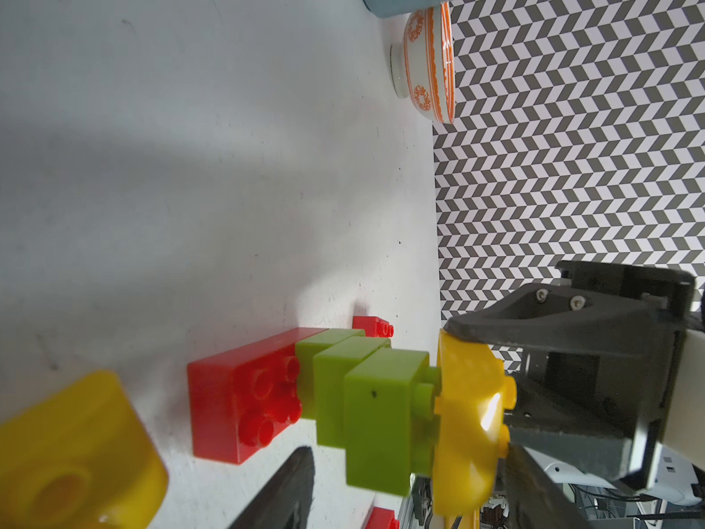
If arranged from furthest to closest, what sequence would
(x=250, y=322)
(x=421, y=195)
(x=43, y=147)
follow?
(x=421, y=195)
(x=250, y=322)
(x=43, y=147)

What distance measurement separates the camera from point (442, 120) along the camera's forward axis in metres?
0.334

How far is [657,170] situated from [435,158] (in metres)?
0.393

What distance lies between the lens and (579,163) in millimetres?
513

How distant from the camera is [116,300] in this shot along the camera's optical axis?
0.089m

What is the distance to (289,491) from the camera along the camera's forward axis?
0.254ft

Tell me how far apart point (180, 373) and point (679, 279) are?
201 millimetres

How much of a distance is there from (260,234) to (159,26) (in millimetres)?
70

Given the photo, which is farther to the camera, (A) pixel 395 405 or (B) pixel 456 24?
(B) pixel 456 24

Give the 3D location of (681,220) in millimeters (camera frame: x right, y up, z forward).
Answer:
(585, 77, 456)

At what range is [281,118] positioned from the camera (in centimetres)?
15.9

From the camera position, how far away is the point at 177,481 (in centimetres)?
10.2

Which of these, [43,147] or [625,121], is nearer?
[43,147]

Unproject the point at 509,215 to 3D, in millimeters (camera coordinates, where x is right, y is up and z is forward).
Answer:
(328, 94, 581)

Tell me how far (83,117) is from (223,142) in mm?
44

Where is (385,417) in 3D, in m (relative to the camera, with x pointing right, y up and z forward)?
(0.010, -0.044, 0.088)

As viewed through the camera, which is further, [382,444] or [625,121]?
[625,121]

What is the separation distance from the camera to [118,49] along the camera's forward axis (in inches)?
3.68

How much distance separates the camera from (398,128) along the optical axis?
1.163ft

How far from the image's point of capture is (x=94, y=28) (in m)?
0.089

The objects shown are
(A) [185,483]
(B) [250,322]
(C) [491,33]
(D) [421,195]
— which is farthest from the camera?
(C) [491,33]

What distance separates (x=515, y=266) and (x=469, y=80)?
1.181 ft

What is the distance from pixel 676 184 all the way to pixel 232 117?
27.44 inches
